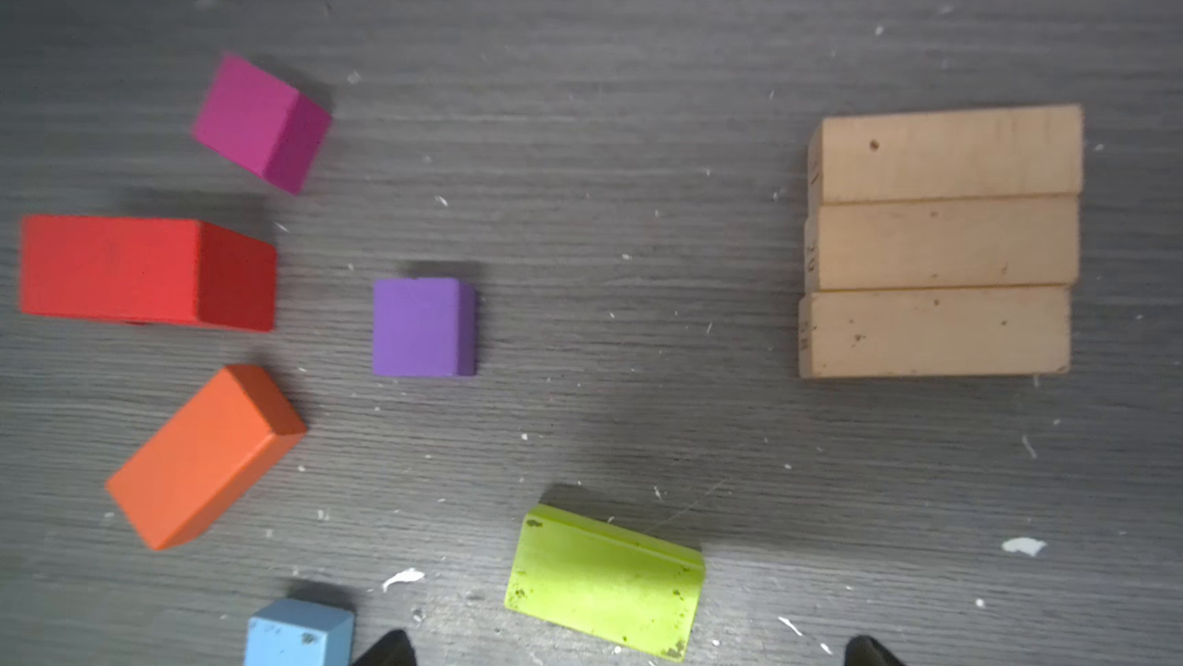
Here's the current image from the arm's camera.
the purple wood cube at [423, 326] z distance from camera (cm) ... 14.9
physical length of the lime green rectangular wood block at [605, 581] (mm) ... 59
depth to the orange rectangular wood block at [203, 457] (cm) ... 15.5
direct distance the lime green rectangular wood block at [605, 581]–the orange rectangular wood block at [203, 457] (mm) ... 141
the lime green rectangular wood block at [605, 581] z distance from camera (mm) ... 146
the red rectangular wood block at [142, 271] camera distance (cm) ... 14.1
